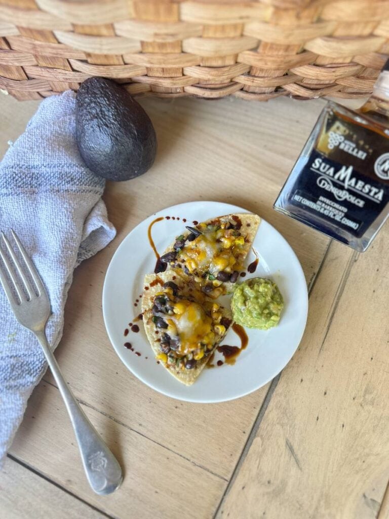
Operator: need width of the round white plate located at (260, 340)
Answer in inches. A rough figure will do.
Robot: around 6 inches
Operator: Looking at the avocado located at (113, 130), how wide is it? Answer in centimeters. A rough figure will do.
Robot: around 6 centimeters
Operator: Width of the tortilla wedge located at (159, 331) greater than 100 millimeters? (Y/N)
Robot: N
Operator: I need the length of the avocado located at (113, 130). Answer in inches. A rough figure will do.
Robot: around 3 inches
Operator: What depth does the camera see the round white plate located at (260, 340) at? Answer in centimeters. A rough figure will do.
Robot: around 46 centimeters
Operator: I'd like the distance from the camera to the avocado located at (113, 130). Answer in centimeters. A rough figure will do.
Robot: around 46 centimeters
